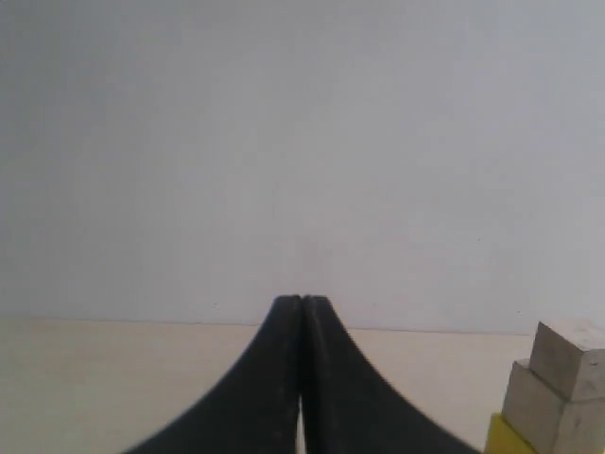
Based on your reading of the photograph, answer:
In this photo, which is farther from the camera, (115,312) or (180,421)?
(115,312)

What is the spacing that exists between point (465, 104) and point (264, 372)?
0.676 metres

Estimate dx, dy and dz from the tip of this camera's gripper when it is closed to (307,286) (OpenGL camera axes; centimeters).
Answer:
(0.9, -9.4, -61.0)

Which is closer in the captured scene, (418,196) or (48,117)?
(48,117)

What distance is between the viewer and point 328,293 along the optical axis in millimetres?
737

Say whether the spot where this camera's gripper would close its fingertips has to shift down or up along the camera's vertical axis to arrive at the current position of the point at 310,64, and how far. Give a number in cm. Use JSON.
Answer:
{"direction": "up", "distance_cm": 22.7}

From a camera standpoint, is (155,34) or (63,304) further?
(63,304)

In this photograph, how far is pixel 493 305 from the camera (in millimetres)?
774

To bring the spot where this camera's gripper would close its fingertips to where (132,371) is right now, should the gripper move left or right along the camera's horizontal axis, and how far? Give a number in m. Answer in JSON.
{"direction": "left", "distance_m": 0.214}

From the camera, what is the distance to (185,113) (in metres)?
0.645

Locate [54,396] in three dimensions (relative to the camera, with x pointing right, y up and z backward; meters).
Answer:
(-0.281, -0.218, -0.536)

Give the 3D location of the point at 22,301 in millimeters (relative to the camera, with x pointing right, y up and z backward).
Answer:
(-407, -139, -687)

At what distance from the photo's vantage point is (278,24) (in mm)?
628

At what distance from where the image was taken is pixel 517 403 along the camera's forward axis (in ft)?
1.116

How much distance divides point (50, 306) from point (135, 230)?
0.173 metres

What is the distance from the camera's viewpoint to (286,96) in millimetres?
654

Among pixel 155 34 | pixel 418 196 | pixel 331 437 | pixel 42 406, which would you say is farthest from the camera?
pixel 418 196

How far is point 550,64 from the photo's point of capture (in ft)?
2.238

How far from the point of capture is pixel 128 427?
50.1 centimetres

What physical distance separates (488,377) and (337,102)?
44.1 centimetres

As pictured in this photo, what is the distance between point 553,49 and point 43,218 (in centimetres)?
76.6

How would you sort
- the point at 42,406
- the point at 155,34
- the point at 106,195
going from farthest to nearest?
the point at 106,195 → the point at 155,34 → the point at 42,406

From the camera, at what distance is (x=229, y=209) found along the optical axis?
686 mm

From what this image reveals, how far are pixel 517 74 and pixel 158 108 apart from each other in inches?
20.23

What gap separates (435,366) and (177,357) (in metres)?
0.363

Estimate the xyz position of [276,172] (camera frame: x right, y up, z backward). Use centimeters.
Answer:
(-3.5, 4.9, -67.9)

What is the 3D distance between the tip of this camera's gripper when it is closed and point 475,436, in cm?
51.9
